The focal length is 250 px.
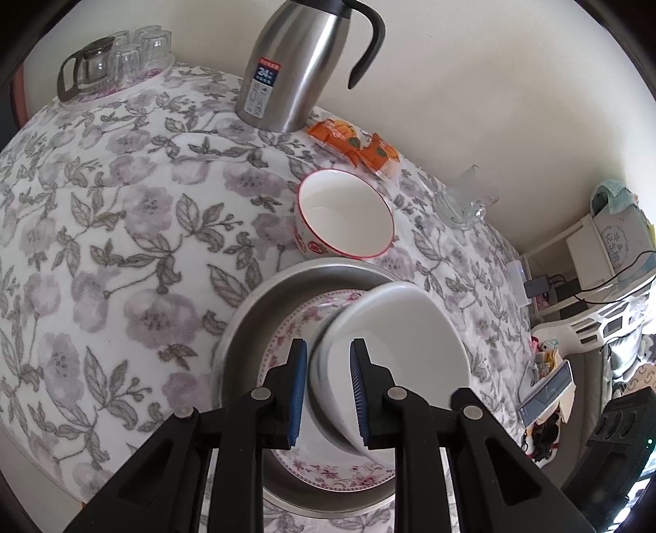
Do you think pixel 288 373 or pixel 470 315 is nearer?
pixel 288 373

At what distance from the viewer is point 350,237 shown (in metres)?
0.320

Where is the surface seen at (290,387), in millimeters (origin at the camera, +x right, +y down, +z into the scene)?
(-14, 38, 86)

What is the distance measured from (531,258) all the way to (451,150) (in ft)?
1.525

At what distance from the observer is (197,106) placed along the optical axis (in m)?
0.297

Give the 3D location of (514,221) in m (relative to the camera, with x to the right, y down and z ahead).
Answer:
(0.536, -0.174, 0.558)

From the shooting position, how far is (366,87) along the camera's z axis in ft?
1.263

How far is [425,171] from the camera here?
48.7 centimetres

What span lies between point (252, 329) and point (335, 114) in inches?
19.04

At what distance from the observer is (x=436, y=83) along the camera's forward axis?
0.339 metres

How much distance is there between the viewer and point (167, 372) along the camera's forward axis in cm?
18.1

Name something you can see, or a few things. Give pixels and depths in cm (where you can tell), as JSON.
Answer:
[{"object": "floral table", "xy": [102, 230]}, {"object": "white bowl", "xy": [402, 340], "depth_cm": 18.0}]

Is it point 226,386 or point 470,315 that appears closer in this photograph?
point 226,386

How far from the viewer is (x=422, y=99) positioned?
1.241ft

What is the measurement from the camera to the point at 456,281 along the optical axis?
0.372 meters

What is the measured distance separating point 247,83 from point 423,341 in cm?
39.8

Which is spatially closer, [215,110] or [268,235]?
[268,235]

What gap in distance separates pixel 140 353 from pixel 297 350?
172 mm
